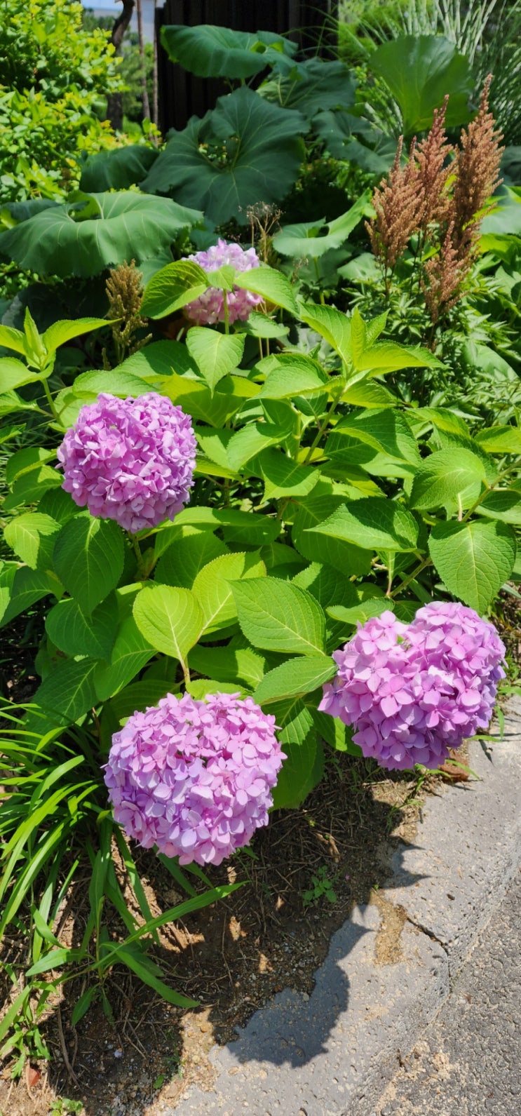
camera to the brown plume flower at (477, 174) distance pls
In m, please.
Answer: 1.309 metres.
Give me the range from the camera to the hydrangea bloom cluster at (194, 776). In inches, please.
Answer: 32.5 inches.
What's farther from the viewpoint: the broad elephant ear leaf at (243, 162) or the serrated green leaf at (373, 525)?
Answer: The broad elephant ear leaf.
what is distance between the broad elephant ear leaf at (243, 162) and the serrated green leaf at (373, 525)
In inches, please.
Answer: 45.8 inches.
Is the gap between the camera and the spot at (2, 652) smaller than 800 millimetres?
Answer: No.
